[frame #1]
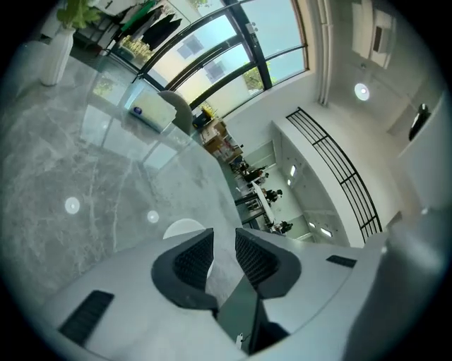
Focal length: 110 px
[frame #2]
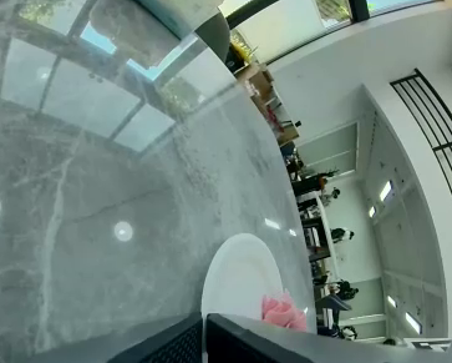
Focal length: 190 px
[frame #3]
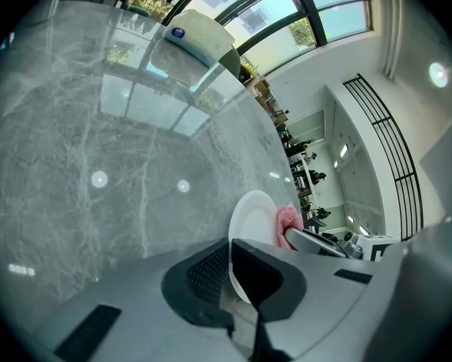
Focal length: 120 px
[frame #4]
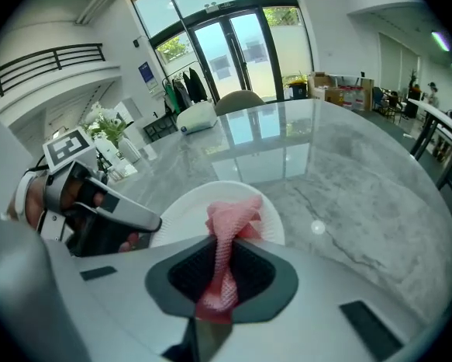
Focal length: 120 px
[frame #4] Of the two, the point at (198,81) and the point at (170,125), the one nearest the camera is the point at (198,81).
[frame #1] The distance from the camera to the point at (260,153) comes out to 5.48 metres.
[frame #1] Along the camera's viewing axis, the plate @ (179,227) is 0.23 metres out.
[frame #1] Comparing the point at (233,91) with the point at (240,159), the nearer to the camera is the point at (233,91).
